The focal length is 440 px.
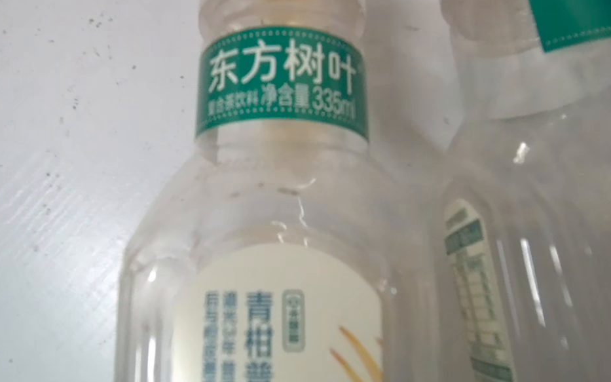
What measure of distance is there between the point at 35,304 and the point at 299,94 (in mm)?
119

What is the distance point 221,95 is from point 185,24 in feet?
0.239

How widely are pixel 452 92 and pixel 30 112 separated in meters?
0.144

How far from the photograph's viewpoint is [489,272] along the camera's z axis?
0.092 metres

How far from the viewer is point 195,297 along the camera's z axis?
7.2 centimetres

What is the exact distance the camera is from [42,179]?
0.486 feet

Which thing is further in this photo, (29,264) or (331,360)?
(29,264)

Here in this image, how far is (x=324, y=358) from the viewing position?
0.231ft

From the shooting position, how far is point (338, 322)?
72 mm

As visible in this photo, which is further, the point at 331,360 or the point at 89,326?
the point at 89,326

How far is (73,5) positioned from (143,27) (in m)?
0.029

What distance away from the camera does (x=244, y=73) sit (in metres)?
0.090

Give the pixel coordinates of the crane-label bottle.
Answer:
(283, 248)

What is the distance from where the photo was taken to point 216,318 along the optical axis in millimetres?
72

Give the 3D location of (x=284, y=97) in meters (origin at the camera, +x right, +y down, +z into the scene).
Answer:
(-0.004, -0.017, 0.087)

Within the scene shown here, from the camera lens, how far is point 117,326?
0.136 meters

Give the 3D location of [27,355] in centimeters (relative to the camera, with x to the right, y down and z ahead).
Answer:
(-9.3, 5.2, 14.3)
